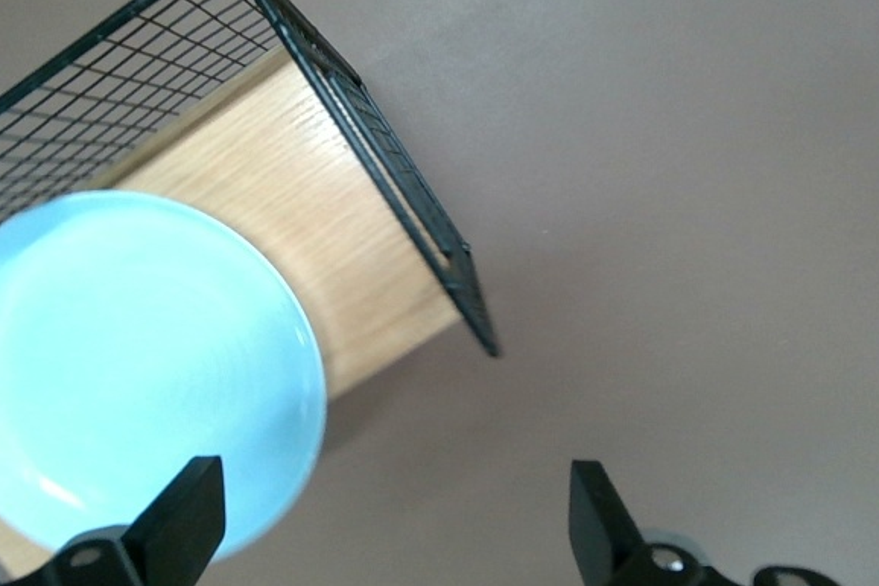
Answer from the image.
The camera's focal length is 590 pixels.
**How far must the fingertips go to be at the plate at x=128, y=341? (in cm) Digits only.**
18.0

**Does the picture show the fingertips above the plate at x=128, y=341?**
no

